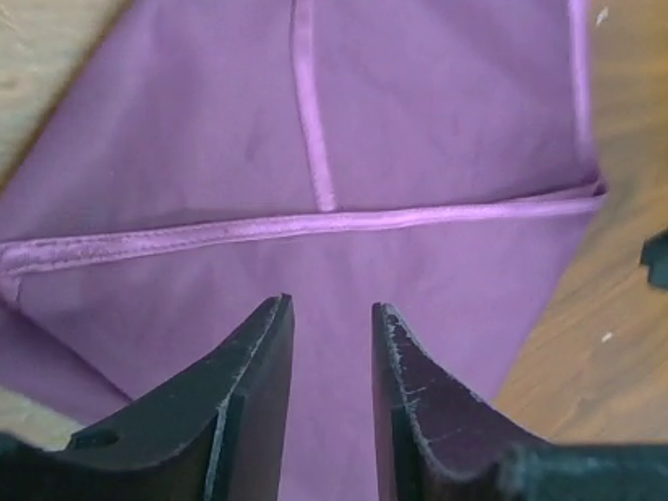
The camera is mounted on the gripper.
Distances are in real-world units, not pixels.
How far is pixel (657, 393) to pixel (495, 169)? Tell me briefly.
My estimate is 23.7 centimetres.
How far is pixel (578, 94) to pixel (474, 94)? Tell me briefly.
My estimate is 8.6 centimetres.
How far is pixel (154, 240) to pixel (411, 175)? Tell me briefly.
My estimate is 11.8 centimetres.
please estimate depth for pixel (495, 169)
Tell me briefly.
Somewhere near 31.3 centimetres.
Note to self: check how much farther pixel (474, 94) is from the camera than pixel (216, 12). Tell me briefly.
The gap is 8.1 centimetres.
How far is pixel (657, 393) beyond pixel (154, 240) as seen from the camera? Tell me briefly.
Estimated 21.9 centimetres.
